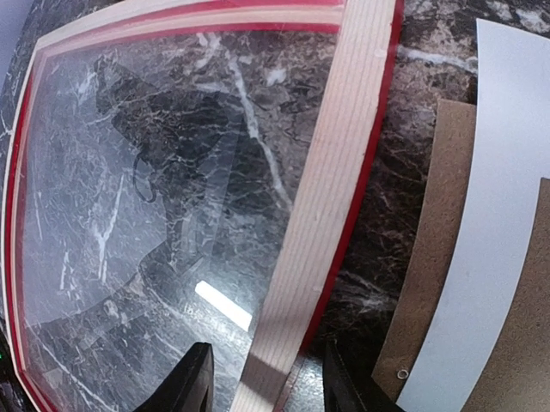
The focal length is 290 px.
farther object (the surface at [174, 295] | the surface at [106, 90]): surface at [106, 90]
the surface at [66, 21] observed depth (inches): 8.6
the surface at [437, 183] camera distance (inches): 3.1
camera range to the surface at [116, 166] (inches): 6.1
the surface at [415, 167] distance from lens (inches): 3.4
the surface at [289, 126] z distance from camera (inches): 4.2
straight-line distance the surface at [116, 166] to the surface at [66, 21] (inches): 8.7
